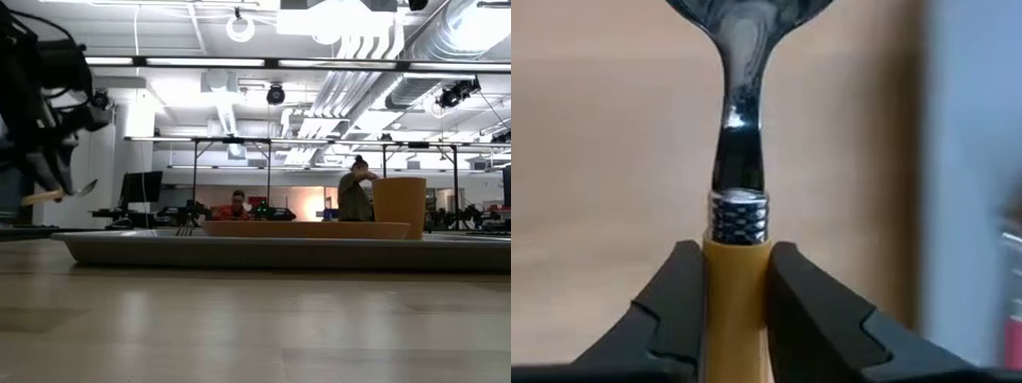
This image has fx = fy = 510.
From the camera's viewpoint, the farther of the spot at (546, 197) and the spoon at (743, 82) is the spot at (546, 197).
Seen from the camera, the spot at (957, 210) lies further off than the spot at (770, 143) by about 4.4 centimeters.
The scene depth at the spot at (749, 328) is 9.5 centimeters.
